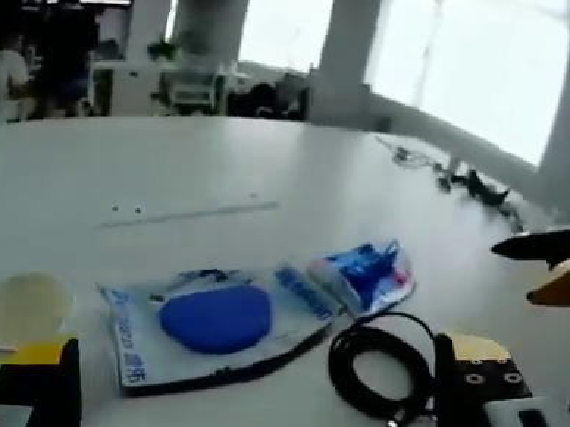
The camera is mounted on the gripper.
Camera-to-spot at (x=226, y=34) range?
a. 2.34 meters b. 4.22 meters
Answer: b. 4.22 meters
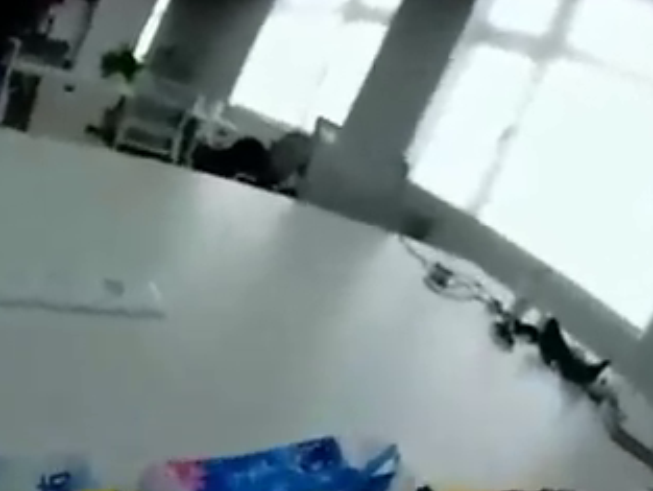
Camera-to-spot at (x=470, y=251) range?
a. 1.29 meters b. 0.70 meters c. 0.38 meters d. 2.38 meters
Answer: d. 2.38 meters
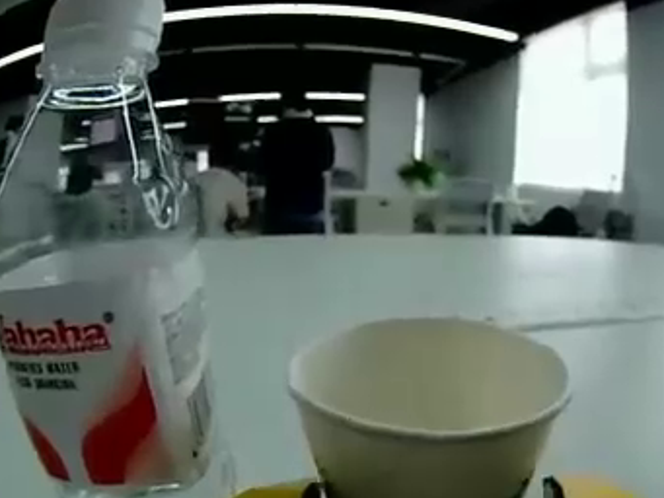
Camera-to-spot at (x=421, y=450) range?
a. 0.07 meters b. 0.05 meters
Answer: a. 0.07 meters
